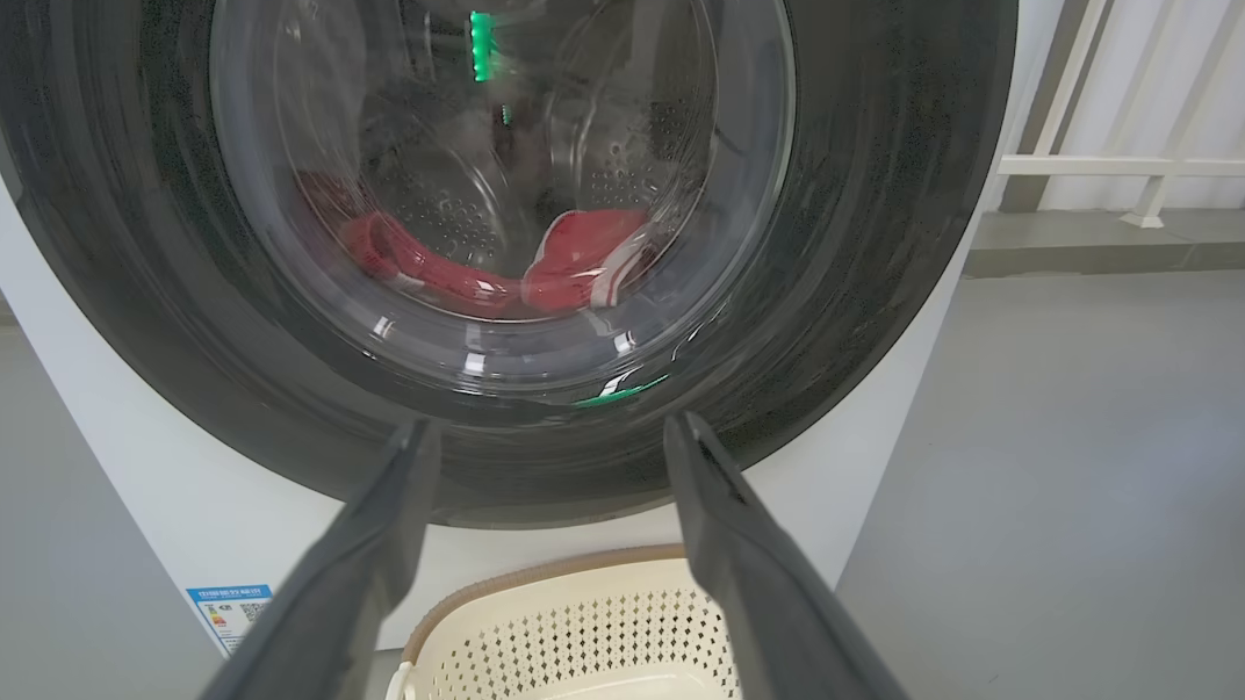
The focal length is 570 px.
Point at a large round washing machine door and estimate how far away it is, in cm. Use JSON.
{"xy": [871, 274], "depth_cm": 29.9}
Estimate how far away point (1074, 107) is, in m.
1.093
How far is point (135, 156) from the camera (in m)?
0.253
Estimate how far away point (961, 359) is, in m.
0.886
